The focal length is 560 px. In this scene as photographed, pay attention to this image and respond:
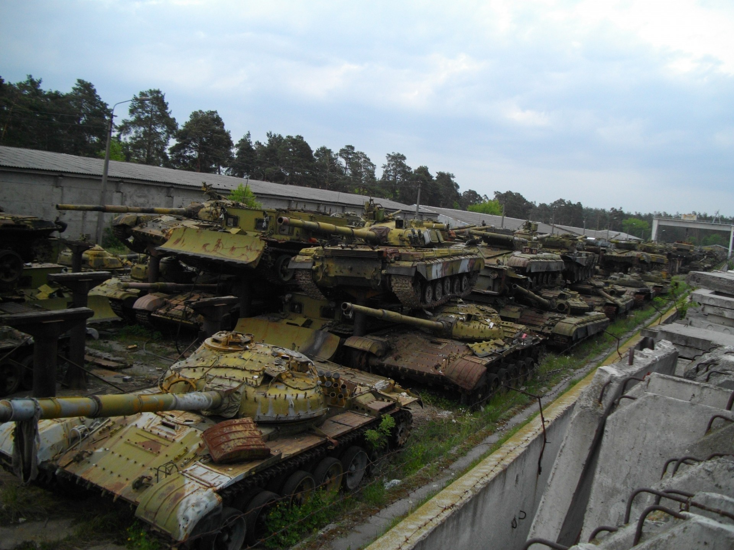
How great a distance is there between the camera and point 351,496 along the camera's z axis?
6828 mm

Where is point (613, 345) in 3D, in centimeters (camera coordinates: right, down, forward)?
(759, 216, 1733)

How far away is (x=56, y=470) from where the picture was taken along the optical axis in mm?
5781

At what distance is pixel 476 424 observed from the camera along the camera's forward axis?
939cm

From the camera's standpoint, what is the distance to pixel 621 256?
90.7ft

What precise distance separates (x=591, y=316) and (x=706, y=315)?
345 inches

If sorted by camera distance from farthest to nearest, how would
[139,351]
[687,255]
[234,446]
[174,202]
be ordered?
[687,255] > [174,202] > [139,351] > [234,446]

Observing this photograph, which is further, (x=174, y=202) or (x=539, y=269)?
(x=174, y=202)

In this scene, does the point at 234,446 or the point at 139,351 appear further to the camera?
the point at 139,351

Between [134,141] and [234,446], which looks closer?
[234,446]

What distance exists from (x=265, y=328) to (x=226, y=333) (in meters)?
5.03

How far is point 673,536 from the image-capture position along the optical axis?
2189 mm

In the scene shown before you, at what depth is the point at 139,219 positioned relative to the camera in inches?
639

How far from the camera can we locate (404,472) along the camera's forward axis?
24.9 feet

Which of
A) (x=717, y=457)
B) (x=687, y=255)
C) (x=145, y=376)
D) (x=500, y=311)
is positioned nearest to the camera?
(x=717, y=457)

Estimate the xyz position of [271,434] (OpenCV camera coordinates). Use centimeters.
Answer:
(-108, 179, 631)

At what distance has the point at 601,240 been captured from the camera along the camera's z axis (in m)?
31.6

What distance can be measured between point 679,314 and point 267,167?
151 ft

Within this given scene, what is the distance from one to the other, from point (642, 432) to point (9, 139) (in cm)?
4087

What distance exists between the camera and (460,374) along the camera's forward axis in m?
9.83

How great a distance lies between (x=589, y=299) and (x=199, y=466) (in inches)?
690

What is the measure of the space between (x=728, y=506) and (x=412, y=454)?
238 inches

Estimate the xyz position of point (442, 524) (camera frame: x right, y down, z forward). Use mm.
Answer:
(602, 2000, 4504)
